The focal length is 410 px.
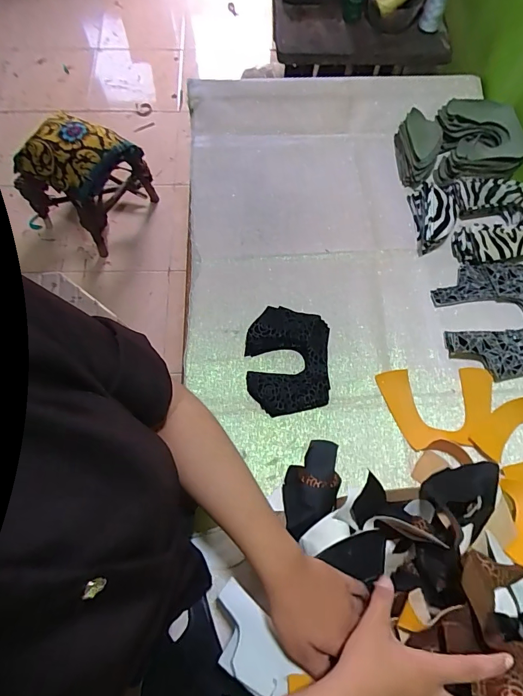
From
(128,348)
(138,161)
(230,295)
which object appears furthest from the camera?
(138,161)

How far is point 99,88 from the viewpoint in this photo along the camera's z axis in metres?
2.120

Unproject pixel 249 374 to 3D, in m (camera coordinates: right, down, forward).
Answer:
(-0.019, 0.041, 0.630)

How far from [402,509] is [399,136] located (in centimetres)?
69.8

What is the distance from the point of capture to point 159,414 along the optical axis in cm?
37.9

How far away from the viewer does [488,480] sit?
0.498 m

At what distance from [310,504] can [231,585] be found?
0.144 metres

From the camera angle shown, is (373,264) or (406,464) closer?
(406,464)

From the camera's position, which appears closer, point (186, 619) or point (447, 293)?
point (186, 619)

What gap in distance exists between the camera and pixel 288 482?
0.568 metres

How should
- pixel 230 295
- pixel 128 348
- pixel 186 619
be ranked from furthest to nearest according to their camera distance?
pixel 230 295, pixel 186 619, pixel 128 348

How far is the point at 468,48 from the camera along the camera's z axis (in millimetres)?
996

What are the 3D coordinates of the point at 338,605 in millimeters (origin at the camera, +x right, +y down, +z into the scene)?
(76, 255, 406)

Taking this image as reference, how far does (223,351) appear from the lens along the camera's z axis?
660 mm

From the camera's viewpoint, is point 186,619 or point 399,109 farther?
point 399,109

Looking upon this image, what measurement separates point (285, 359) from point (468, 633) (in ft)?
1.326

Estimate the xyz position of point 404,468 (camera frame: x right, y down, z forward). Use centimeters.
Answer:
(20.8, 17.5, 59.7)

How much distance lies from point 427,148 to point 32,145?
48.20 inches

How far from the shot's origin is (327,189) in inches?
30.64

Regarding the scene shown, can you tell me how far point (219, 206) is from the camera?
0.768 m

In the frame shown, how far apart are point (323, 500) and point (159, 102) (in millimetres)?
2130

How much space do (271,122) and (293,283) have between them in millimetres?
383

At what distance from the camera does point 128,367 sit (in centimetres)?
36.1
